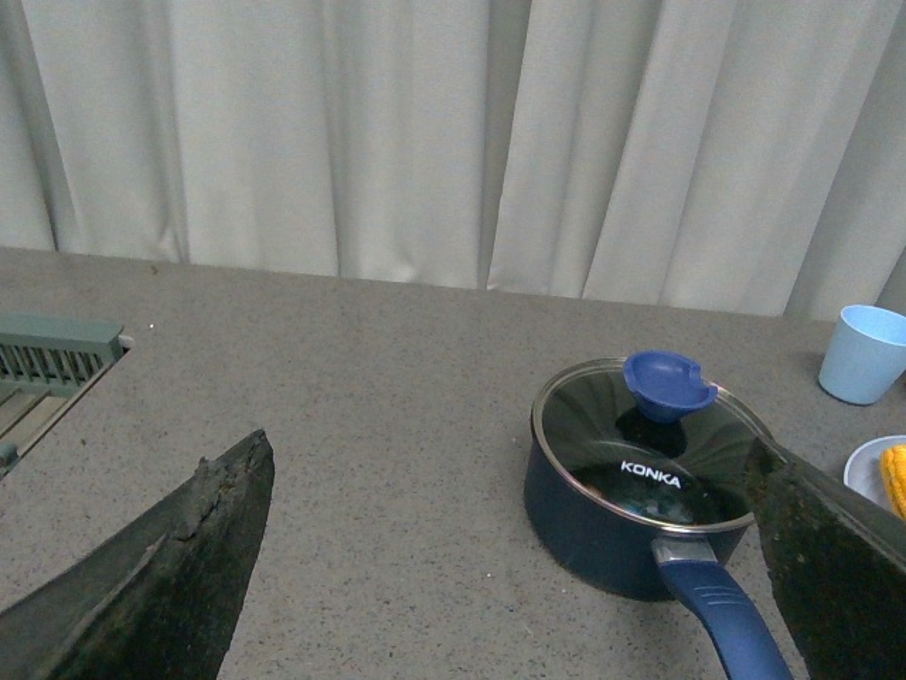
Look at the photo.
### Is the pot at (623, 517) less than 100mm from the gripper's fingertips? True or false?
false

